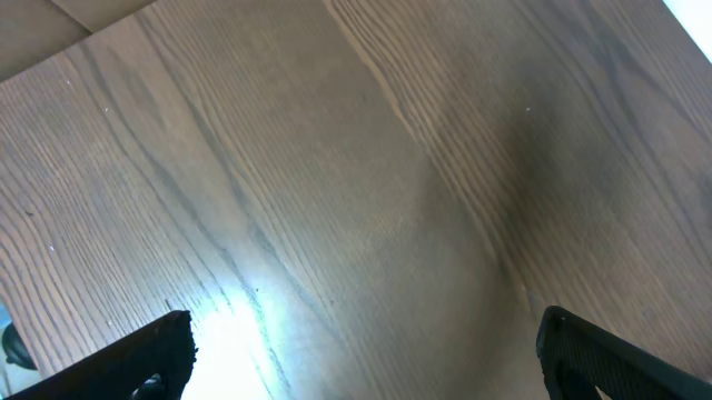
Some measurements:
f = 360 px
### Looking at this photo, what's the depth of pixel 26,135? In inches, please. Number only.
14.9

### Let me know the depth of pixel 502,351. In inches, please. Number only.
14.8

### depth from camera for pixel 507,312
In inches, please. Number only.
15.0

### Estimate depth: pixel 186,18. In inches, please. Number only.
15.9

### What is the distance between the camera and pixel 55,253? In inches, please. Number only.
14.3

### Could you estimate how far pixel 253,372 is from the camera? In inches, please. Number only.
14.1

